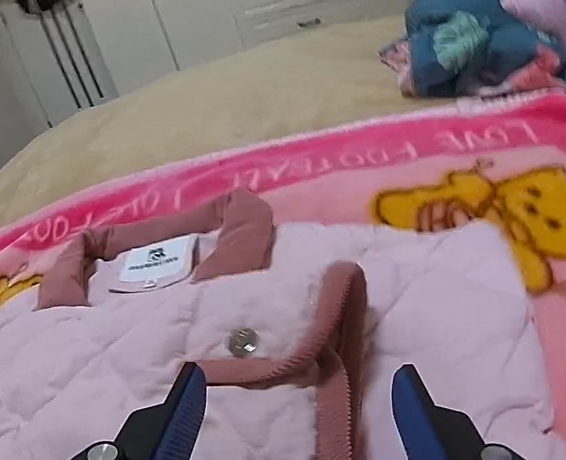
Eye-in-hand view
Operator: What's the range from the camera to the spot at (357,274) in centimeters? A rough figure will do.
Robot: 19 cm
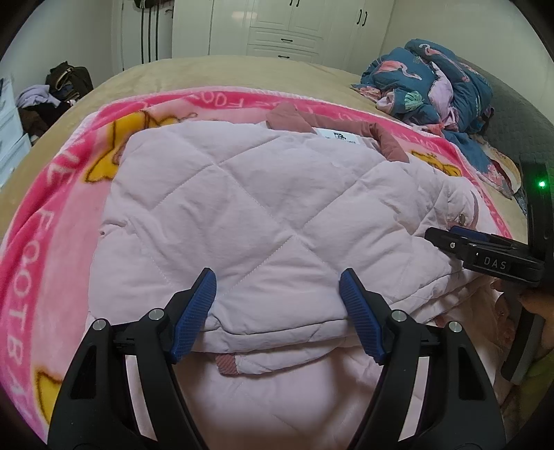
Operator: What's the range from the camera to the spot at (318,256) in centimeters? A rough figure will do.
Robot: 12 cm
